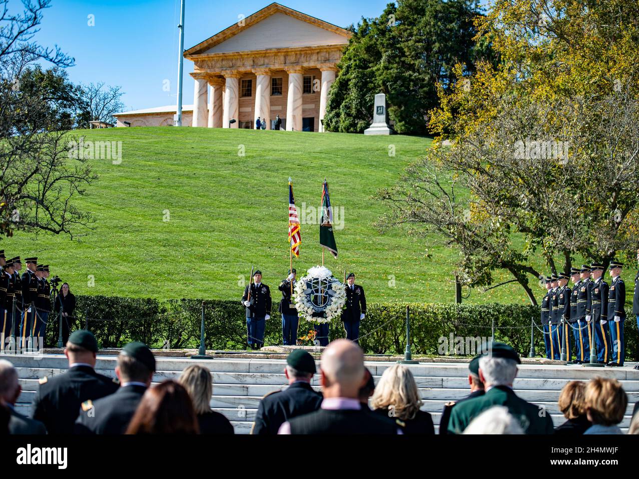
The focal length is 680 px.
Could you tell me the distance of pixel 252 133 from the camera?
52.8 meters

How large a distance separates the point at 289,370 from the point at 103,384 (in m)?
1.44

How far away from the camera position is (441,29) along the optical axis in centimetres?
5378

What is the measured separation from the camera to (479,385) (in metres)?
5.61

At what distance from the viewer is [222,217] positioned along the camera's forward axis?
3273 cm

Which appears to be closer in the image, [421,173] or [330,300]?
[330,300]

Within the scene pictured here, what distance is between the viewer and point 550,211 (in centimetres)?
1946

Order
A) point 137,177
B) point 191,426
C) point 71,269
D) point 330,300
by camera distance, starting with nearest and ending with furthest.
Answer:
point 191,426 → point 330,300 → point 71,269 → point 137,177

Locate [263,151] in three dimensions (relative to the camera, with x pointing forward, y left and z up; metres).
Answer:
(44.02, 3.60, 5.70)

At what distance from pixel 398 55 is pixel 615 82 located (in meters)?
34.9

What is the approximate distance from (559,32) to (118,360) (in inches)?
926

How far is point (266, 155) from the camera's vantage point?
42.8 m

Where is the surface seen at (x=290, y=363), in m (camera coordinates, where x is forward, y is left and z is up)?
(5.44, 0.23, -0.99)

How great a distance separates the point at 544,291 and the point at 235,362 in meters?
18.3

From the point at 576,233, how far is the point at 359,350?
55.5 ft

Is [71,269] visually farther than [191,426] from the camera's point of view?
Yes

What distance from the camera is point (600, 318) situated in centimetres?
1432

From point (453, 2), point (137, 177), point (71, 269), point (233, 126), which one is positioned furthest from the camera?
point (233, 126)

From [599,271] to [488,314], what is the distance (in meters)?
3.96

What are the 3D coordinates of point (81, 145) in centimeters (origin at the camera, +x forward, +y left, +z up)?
(4017, 1409, 556)

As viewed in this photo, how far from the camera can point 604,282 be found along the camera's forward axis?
47.4ft

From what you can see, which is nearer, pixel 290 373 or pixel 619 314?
pixel 290 373

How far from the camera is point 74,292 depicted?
24237 millimetres
